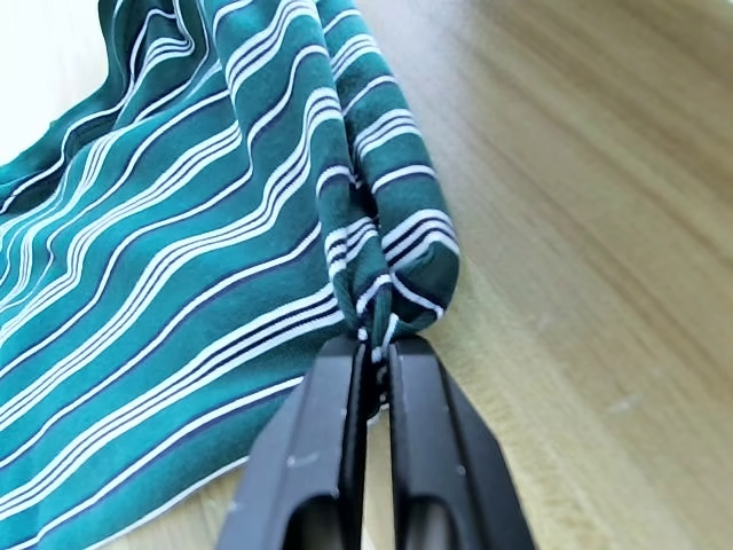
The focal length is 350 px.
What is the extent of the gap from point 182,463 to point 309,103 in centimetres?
11.9

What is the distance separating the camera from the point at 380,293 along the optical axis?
0.295ft

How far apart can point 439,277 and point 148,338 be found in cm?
10.6

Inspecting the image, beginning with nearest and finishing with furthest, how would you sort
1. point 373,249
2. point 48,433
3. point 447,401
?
1. point 447,401
2. point 373,249
3. point 48,433

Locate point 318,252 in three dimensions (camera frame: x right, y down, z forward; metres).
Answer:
(-0.016, -0.015, 0.107)

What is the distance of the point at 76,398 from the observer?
0.446ft

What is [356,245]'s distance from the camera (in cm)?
9.6

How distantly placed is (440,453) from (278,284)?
73 mm

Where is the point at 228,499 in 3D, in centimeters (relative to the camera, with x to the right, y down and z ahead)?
(-4.4, 6.1, 10.6)

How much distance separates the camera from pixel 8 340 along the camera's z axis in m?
0.17

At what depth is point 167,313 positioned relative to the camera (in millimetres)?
123

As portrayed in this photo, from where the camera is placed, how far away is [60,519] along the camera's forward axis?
12.8 centimetres

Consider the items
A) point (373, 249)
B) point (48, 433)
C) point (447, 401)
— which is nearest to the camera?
point (447, 401)

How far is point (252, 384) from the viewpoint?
105 mm

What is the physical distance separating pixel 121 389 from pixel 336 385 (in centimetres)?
10.2

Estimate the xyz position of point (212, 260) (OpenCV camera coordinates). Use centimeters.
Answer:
(-5.6, -1.4, 12.3)

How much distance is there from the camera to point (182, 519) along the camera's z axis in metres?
0.12

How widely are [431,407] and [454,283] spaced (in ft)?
0.13

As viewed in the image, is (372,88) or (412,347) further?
(372,88)

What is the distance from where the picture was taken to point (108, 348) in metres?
0.14

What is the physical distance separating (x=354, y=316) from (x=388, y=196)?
1.37 inches
